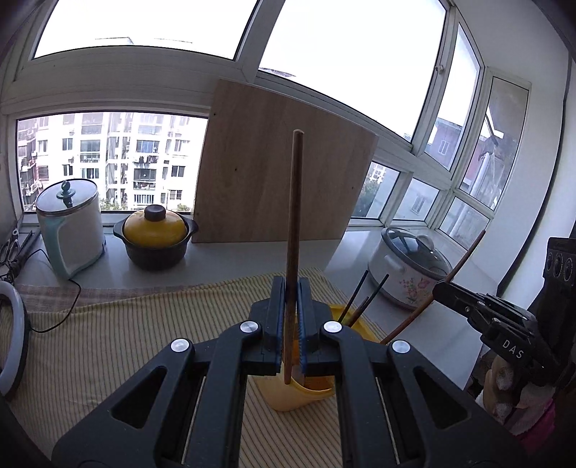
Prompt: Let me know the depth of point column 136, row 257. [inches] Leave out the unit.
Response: 15.1

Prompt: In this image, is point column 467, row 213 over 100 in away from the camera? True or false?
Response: false

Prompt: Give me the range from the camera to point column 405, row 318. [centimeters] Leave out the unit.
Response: 53.1

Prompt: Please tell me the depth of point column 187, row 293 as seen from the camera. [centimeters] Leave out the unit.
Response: 39.4

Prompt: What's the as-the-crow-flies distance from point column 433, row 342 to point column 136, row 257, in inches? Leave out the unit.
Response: 30.4

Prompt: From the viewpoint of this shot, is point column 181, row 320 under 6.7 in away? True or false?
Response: false

